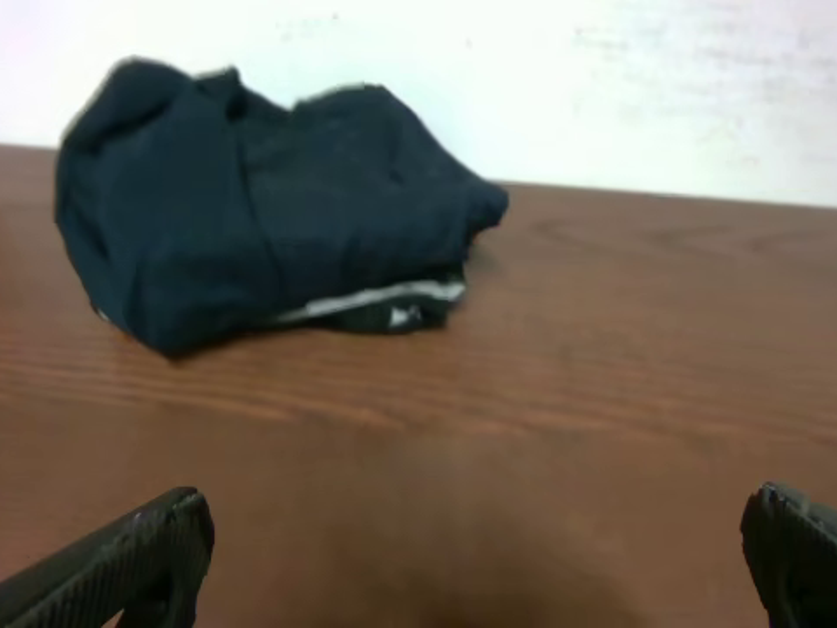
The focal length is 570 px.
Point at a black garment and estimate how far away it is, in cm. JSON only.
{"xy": [250, 208], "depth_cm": 31.3}
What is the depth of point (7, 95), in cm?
55.6
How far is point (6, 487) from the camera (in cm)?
26.5
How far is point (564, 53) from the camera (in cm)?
52.6
